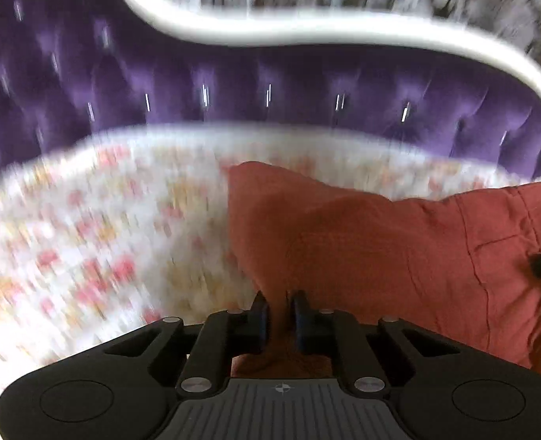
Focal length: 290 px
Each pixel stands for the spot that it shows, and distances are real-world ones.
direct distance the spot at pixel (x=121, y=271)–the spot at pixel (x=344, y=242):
15.8 centimeters
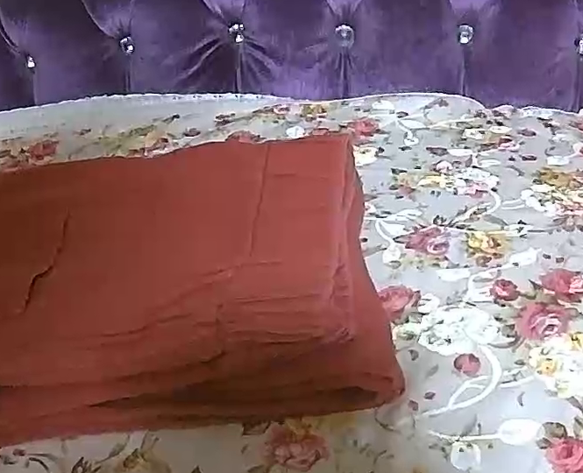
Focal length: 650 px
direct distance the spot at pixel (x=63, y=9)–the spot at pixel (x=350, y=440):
46.0 centimeters
